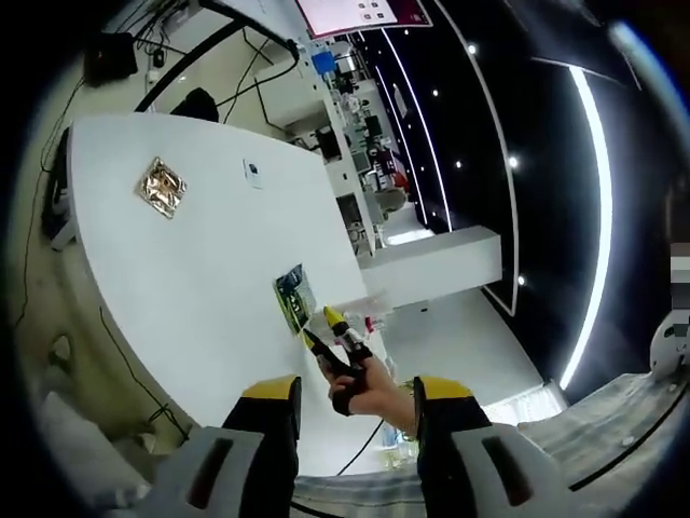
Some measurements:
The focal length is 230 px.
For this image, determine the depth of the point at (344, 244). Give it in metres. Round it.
About 1.09 metres from the camera.
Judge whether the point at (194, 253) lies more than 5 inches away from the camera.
Yes
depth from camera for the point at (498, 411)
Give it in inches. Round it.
Estimated at 72 inches.
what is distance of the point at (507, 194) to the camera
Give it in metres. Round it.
About 2.44 metres from the camera.
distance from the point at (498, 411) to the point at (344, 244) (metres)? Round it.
The distance is about 2.48 metres.
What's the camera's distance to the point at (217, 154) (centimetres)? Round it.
It's 28 centimetres away.
